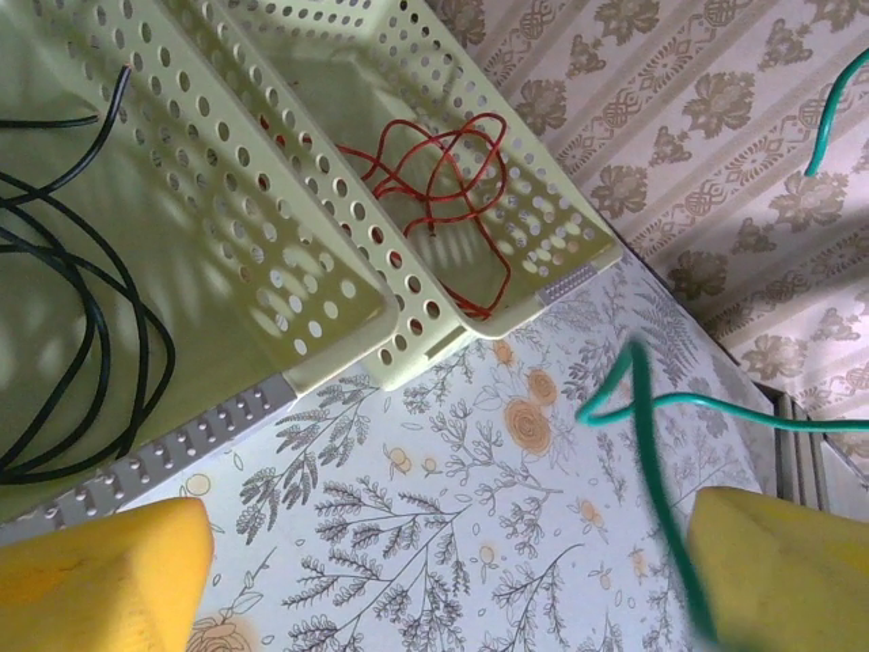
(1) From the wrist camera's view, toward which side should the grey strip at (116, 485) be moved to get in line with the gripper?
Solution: right
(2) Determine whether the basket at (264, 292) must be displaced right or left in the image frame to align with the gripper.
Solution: right
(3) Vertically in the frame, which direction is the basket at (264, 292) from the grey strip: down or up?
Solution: up
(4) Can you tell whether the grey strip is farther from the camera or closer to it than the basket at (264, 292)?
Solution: closer
